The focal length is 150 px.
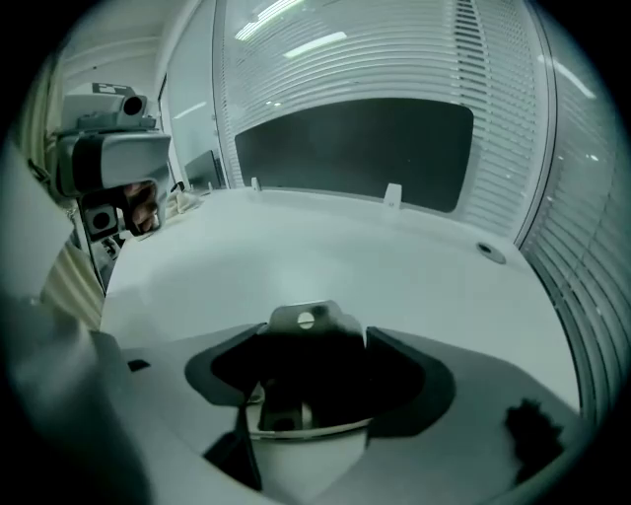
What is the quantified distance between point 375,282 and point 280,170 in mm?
460

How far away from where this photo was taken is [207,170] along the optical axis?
0.724 metres

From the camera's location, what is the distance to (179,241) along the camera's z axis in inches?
12.48

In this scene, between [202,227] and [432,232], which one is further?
[202,227]

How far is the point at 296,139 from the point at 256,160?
204 mm

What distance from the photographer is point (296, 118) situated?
1.074 ft

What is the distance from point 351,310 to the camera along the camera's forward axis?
0.496 ft

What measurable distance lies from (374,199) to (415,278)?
245 millimetres

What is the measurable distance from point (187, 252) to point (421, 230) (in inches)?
19.16

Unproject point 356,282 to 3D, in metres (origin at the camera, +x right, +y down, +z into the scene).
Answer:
(0.050, 0.040, 0.180)

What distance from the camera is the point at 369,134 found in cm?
27.0

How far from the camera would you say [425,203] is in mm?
286

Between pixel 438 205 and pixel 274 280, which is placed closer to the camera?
pixel 274 280

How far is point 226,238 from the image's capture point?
0.296 metres

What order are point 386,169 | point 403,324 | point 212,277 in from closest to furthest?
point 403,324 → point 212,277 → point 386,169

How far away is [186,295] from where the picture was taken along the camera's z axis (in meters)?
0.179

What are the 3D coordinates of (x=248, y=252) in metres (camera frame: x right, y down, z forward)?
(-0.119, 0.002, 0.249)
